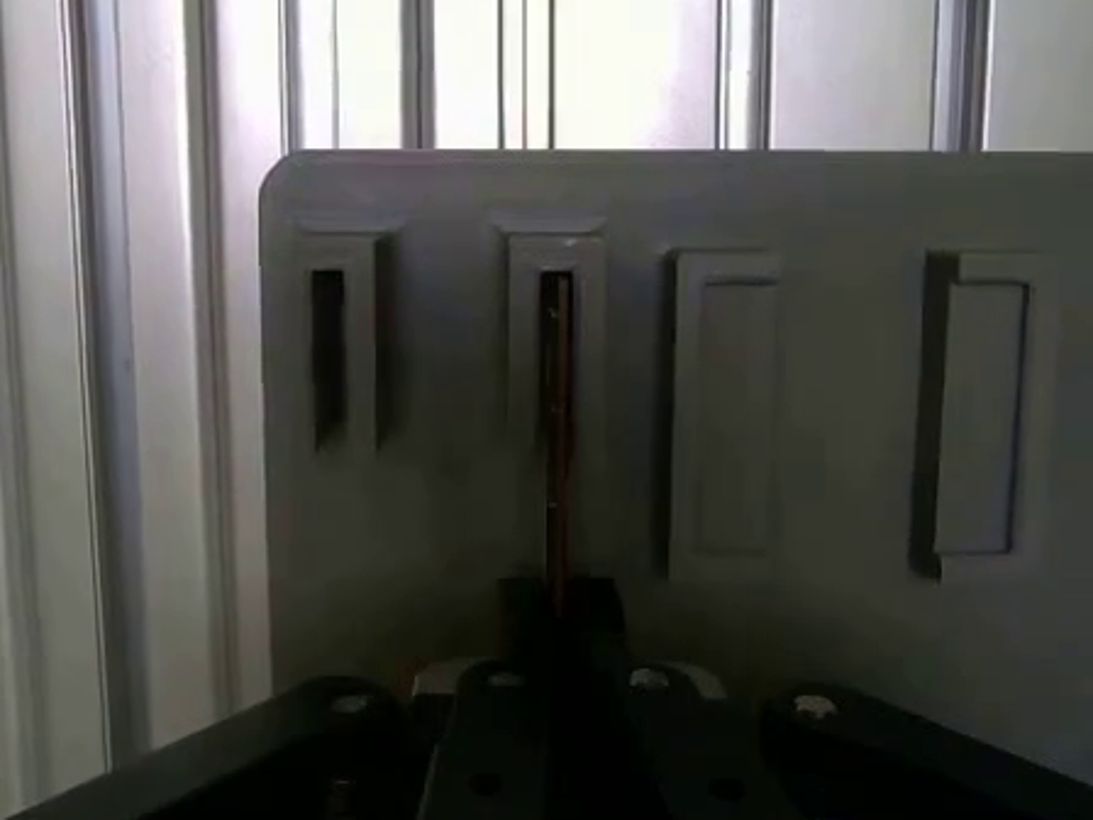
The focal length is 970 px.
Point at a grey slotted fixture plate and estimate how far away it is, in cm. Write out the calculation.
Position in the image: (872, 464)
Edges: (757, 154), (757, 689)
Size in pixels = 689 − 154 = 535 px
Physical size ≈ 9.8 cm
Depth = focal length × physical size ÷ size in pixels = 970 × 9.8 ÷ 535 = 17.8 cm
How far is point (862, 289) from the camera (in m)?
0.168
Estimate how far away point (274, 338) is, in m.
0.166
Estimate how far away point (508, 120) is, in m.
0.175
